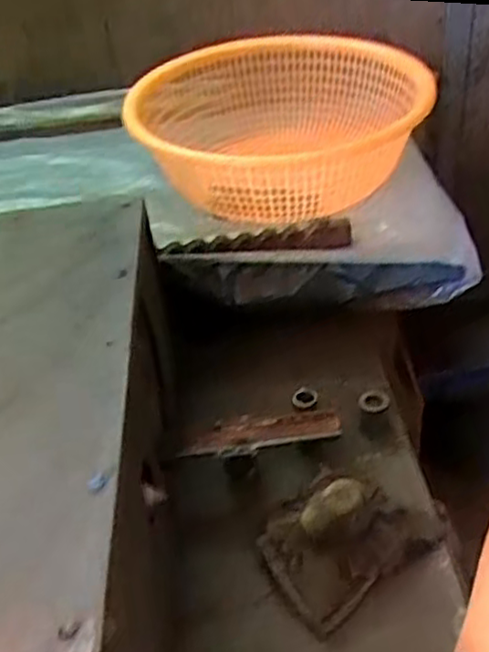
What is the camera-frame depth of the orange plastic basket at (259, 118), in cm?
99.4
